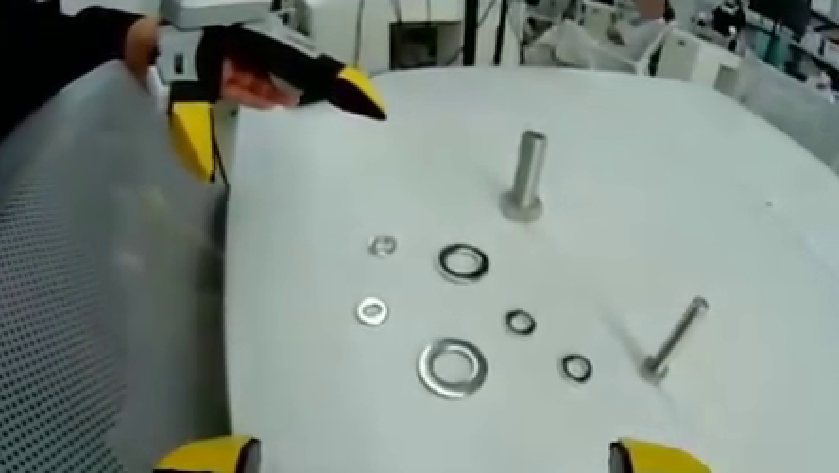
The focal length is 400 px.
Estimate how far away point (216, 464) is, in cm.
7.6
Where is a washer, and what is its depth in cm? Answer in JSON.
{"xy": [463, 388], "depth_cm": 19.7}
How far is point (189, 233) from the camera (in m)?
0.263
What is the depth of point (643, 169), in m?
0.383
